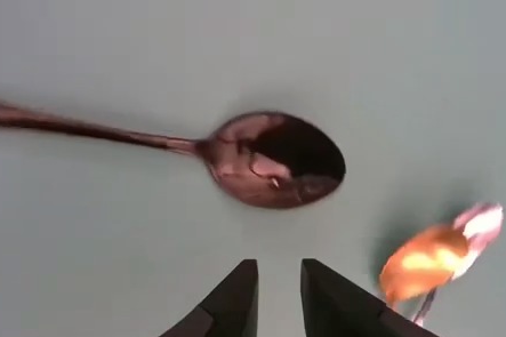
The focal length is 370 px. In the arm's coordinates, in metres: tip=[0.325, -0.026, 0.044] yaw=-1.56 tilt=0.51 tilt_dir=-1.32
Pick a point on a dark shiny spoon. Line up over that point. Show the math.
Dark shiny spoon: pixel (274, 160)
Going straight down, the gripper lands at: (212, 233)
Offset right in the image ~ 0.017 m
Offset up in the image ~ 0.030 m
Image right, in the arm's axes = (cos(yaw), sin(yaw)) = (cos(-1.56), sin(-1.56)) = (0.011, -1.000)
Image up, in the arm's axes = (-sin(yaw), cos(yaw)) = (1.000, 0.011)
Move = offset right * image right + offset up * image up = 0.017 * (0.011, -1.000) + 0.030 * (1.000, 0.011) = (0.030, -0.017) m
Target = tip + move = (0.325, -0.026) + (0.030, -0.017) = (0.355, -0.043) m
Distance to move = sqrt(0.030**2 + (-0.017)**2) = 0.034 m
Lined up before moving (within 0.02 m)? 0.034 >= 0.02, so no
